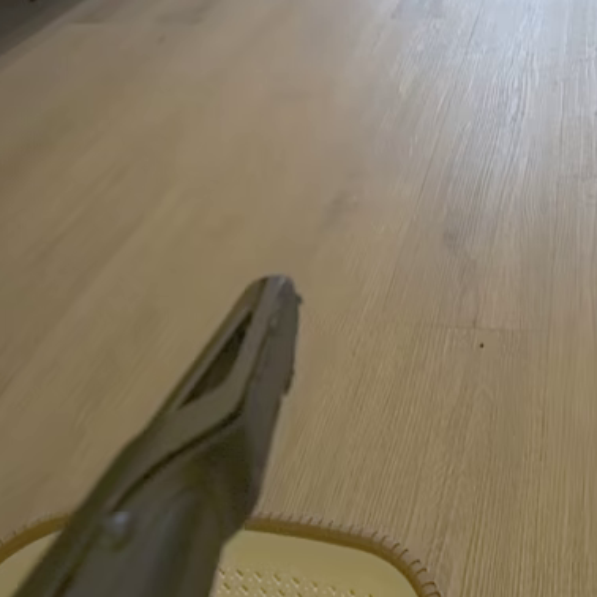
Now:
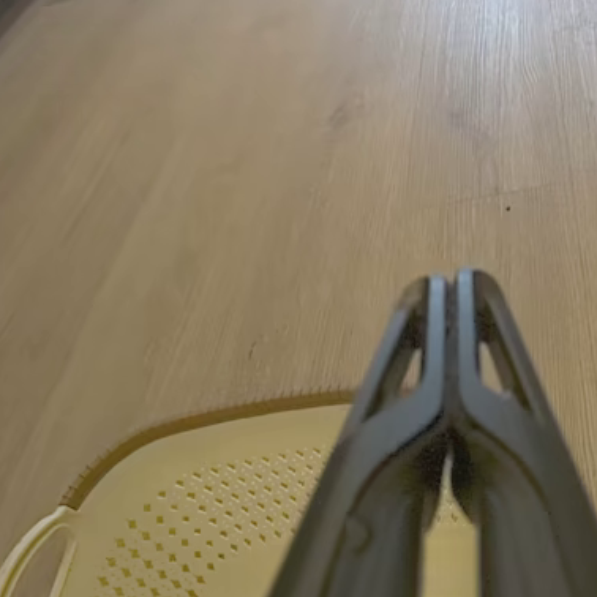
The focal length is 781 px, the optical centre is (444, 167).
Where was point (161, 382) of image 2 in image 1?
[89, 446]
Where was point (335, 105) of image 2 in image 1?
[330, 197]
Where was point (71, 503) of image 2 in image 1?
out of view
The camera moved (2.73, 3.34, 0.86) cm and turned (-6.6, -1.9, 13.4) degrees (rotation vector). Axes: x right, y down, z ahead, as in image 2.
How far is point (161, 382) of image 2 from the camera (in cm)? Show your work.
Match in image 1: (89, 446)
Lens distortion: small
With the camera's turn undone = (89, 446) rotated by (6.6, 1.9, -13.4) degrees = (192, 413)
Parallax in x = 192 − 161 = 31 px
Pixels from centre = 192 − 444 = -252 px
Depth = (focal length × move right − pixels from centre × move ahead) / parallax = (781 × 2.73 − (-252) × 0.86) / 31 = (2132.13 − (-216.72)) / 31 = 2348.85 / 31 = 75.8 cm
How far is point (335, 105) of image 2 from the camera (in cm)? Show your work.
Match in image 1: (330, 197)
Lens distortion: small
With the camera's turn undone = (330, 197) rotated by (6.6, 1.9, -13.4) degrees = (356, 130)
Parallax in y = 130 − 105 = 25 px
Pixels from centre = 130 − 167 = -37 px
Depth = (focal length × move down − pixels from centre × move ahead) / parallax = (781 × 3.34 − (-37) × 0.86) / 25 = (2608.54 − (-31.82)) / 25 = 2640.36 / 25 = 105.6 cm
